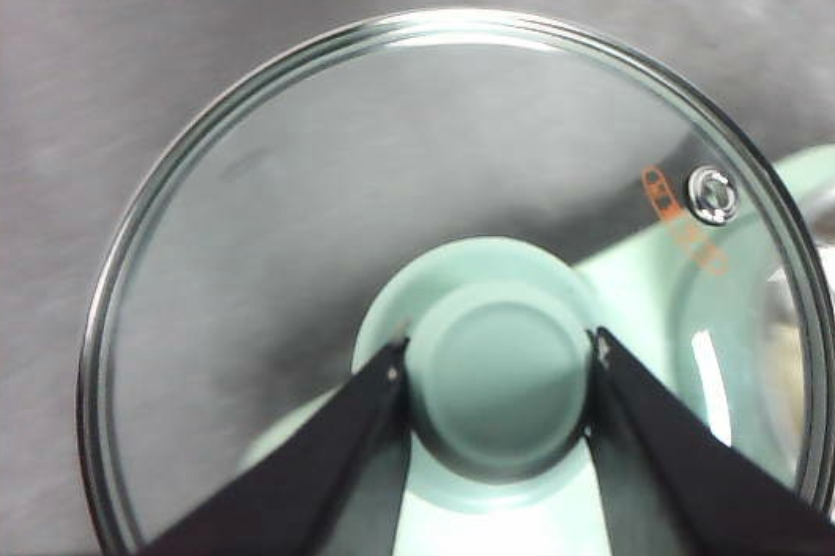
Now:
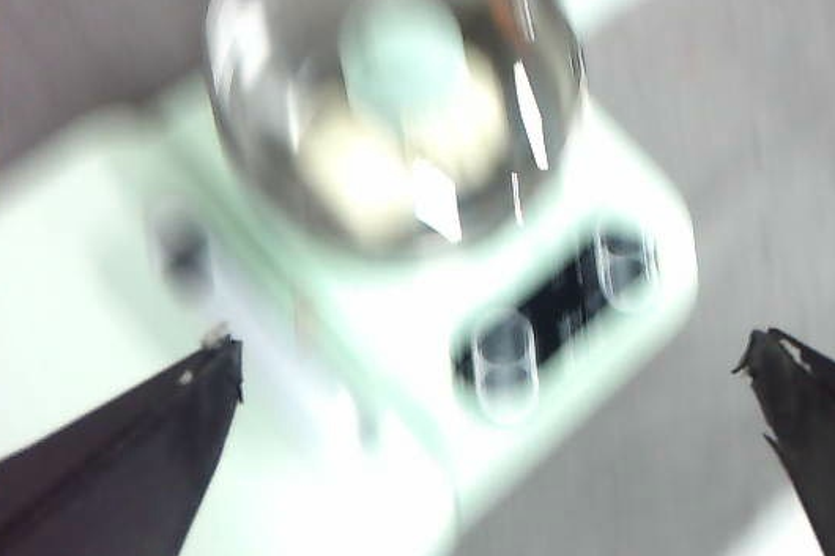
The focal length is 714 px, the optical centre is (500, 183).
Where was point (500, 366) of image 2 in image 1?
out of view
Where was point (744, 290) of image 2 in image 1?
out of view
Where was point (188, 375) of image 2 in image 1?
on the gripper
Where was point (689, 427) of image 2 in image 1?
out of view
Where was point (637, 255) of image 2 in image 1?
out of view
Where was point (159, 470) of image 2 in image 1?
on the gripper
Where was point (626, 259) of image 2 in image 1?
out of view
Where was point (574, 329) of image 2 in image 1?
out of view
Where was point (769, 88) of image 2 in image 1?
out of view
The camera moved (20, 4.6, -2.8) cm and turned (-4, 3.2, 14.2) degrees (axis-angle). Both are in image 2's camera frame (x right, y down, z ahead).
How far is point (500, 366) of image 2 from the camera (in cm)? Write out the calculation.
Match in image 1: out of view, so can't triangulate
Estimated depth ≈ 36.1 cm
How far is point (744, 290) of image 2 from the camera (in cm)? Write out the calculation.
Match in image 1: out of view, so can't triangulate
Estimated depth ≈ 45.2 cm
